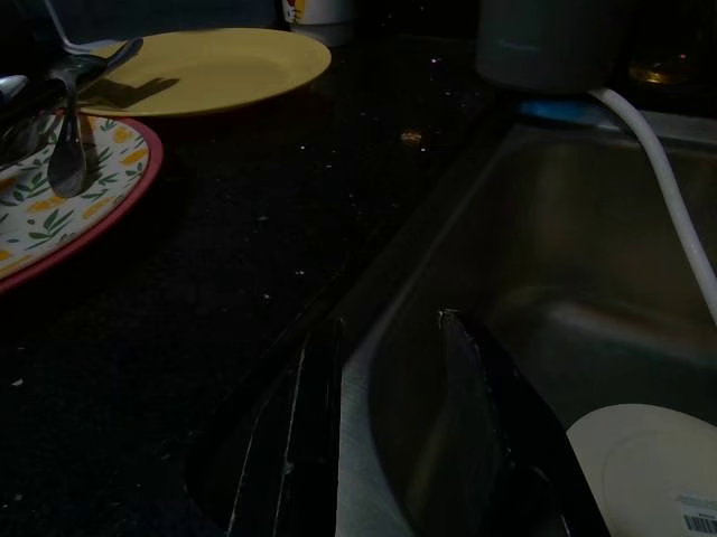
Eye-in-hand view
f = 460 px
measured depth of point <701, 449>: 12 inches
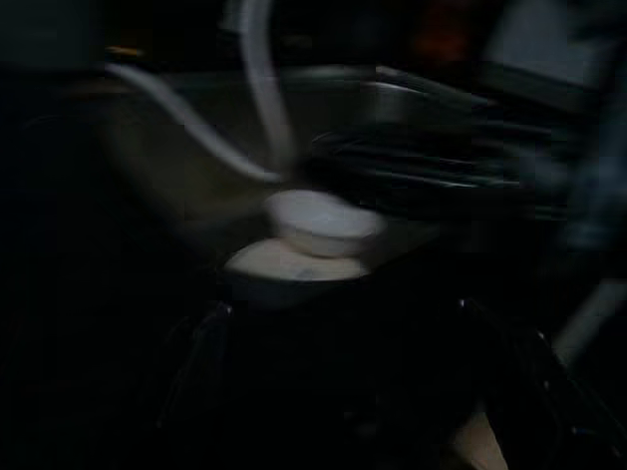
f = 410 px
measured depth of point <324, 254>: 21 inches
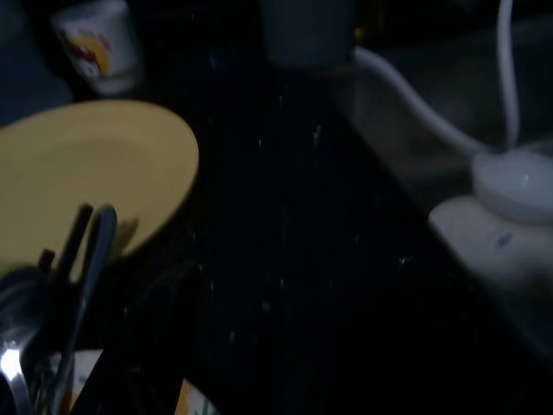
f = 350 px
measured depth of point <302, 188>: 11 inches
